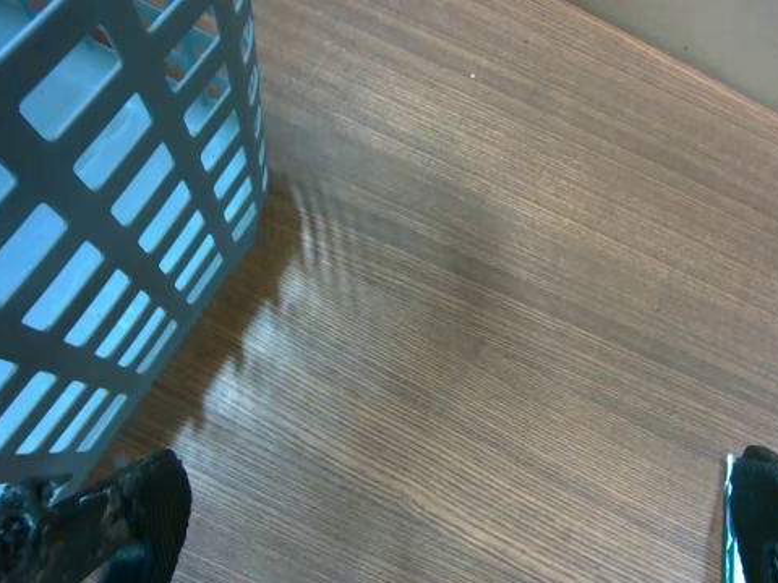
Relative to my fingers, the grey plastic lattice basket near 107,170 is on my left.
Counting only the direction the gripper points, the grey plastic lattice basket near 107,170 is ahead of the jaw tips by 3 in.
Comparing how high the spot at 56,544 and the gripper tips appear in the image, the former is lower.
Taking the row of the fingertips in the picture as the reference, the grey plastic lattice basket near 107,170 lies above it.
